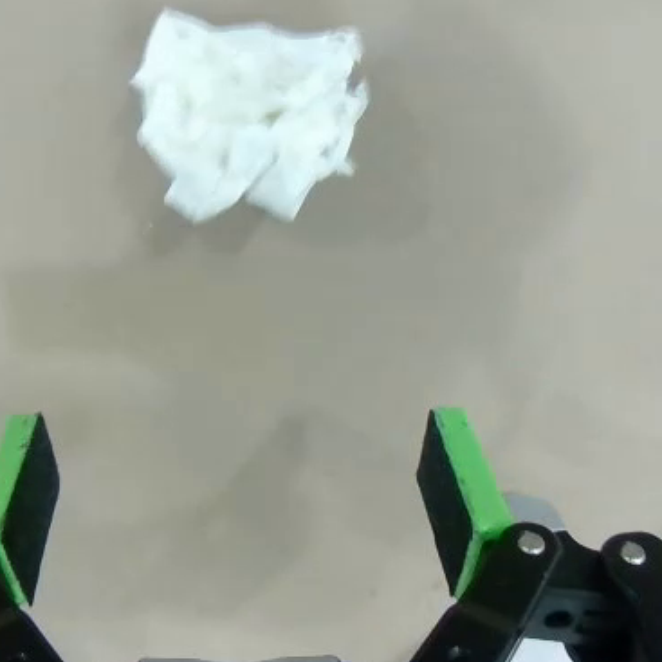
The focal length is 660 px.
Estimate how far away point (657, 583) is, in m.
0.087
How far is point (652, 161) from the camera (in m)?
0.183
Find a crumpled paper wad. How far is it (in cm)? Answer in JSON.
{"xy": [253, 139], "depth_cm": 15.6}
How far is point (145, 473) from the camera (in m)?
0.218
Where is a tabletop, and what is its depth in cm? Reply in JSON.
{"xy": [621, 92], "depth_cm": 17.5}
